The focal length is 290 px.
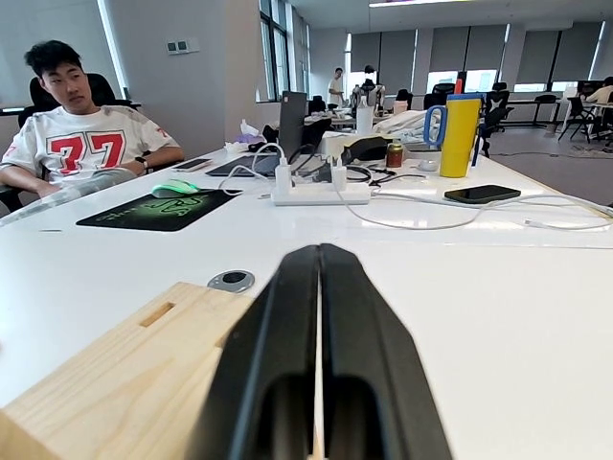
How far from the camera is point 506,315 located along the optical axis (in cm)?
28.7

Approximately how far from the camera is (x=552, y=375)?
0.731ft

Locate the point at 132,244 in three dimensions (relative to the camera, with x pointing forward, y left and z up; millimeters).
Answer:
(486, 301, -3)

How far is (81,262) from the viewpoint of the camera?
17.03 inches

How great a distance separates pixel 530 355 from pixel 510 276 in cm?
13.3

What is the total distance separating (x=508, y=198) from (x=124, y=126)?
1580mm

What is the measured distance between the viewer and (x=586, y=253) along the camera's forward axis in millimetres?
393

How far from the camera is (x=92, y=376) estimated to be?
21.2 centimetres

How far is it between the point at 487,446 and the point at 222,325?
0.207 m

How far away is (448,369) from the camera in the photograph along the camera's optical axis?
233 millimetres

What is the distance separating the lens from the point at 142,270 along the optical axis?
0.400 metres

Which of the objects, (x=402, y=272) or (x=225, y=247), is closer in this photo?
(x=402, y=272)

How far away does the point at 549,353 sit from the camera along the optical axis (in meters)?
0.242

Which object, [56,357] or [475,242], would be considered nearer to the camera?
[56,357]

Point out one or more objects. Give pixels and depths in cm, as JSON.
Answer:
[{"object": "yellow mug", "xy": [459, 121], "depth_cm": 72.7}]

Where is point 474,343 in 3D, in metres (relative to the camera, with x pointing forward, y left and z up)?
(0.256, -0.142, -0.089)

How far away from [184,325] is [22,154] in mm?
1548

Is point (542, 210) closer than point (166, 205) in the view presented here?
Yes
